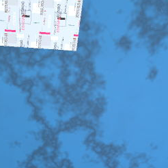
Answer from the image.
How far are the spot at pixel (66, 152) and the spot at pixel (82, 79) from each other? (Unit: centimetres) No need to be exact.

about 13cm

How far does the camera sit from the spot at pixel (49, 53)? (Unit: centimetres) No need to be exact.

about 30cm

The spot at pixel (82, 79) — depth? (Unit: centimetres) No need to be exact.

about 32cm

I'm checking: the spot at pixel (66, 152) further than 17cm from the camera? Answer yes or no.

yes

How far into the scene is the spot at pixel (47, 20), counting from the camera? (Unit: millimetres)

about 294mm

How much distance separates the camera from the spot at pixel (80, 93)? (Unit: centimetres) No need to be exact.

about 33cm

